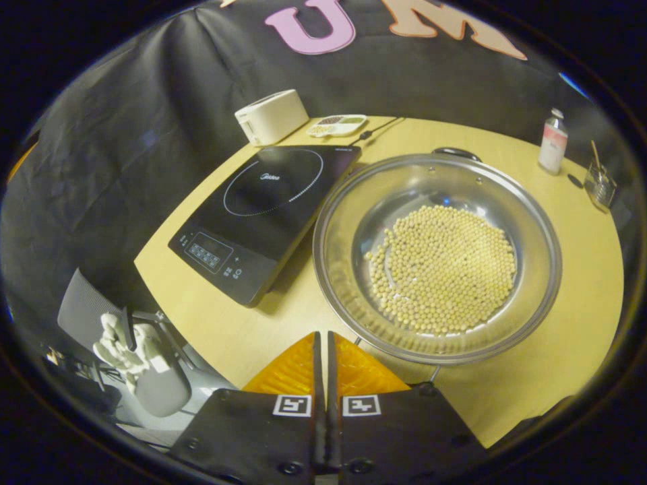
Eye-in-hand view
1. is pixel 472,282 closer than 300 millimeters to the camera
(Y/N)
Y
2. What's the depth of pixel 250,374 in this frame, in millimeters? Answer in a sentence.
I'd say 197 millimeters.
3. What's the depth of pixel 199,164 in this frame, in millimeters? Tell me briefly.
Roughly 656 millimeters.
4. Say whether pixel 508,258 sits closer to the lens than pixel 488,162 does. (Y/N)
Y
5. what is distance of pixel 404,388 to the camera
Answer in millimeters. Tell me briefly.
Approximately 69 millimeters.
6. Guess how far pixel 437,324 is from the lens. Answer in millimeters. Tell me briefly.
About 179 millimeters from the camera.
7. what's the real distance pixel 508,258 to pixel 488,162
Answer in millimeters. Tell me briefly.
About 268 millimeters apart.
